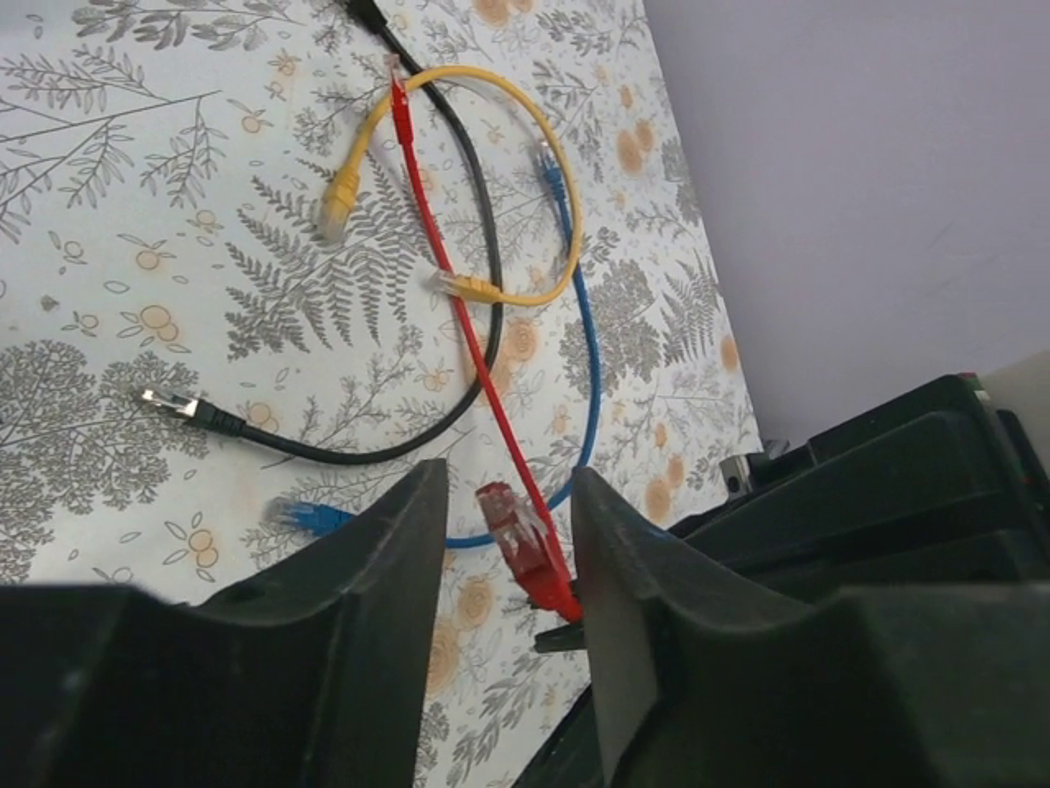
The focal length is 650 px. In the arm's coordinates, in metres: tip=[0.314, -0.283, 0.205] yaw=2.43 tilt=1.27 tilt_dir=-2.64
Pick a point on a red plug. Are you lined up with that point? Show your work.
Red plug: pixel (530, 549)
Where the gripper would land if it went straight down: (183, 506)
Offset right in the image ≈ 0.006 m
Offset up in the image ≈ -0.016 m
Image right, in the arm's axes = (cos(yaw), sin(yaw)) = (cos(2.43), sin(2.43)) = (-0.757, 0.653)
Image up, in the arm's axes = (-sin(yaw), cos(yaw)) = (-0.653, -0.757)
Move = offset right × image right + offset up × image up = 0.006 × (-0.757, 0.653) + (-0.016) × (-0.653, -0.757) = (0.006, 0.016) m
New position = tip + move = (0.314, -0.283) + (0.006, 0.016) = (0.320, -0.267) m
Distance to move = √(0.006² + 0.016²) = 0.017 m
Lined up (within 0.02 m)? 0.017 < 0.02, so yes
